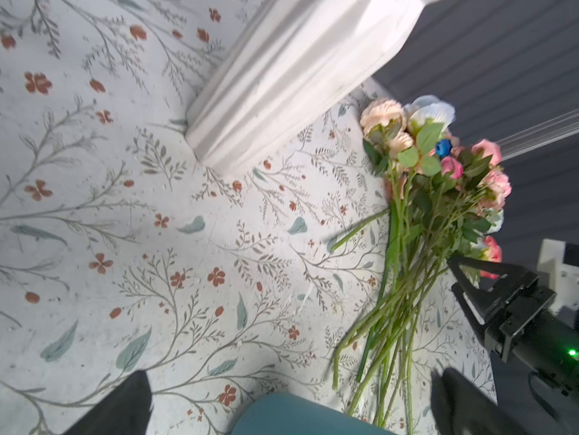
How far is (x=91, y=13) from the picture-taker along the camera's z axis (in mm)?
262

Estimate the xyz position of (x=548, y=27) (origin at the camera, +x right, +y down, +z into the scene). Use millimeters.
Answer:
(460, -316, 514)

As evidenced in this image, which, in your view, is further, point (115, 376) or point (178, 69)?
point (178, 69)

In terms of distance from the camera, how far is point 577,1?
0.476 meters

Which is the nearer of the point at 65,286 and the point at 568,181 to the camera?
the point at 65,286

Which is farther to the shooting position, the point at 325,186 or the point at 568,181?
the point at 568,181

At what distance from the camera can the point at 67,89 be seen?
0.768 feet

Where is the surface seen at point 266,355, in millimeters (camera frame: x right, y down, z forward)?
(-22, 127, 286)

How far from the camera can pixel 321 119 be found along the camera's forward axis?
0.446 meters

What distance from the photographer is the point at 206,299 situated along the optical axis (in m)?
0.263

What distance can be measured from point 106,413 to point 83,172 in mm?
206

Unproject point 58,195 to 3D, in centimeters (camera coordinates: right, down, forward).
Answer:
(-16.7, -1.5, 21.3)

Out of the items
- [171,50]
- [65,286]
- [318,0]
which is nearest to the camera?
[318,0]

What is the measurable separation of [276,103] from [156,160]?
0.127 meters

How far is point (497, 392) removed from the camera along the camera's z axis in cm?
62.6

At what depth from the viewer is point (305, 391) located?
30.4cm

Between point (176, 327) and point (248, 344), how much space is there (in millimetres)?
72

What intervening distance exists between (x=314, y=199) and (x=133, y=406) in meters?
0.323

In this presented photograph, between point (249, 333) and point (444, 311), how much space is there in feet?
1.398

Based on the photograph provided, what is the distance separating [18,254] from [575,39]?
0.844m

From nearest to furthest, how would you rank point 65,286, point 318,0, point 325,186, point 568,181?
point 318,0 < point 65,286 < point 325,186 < point 568,181

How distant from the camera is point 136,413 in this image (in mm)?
86

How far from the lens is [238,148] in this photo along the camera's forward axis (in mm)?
258
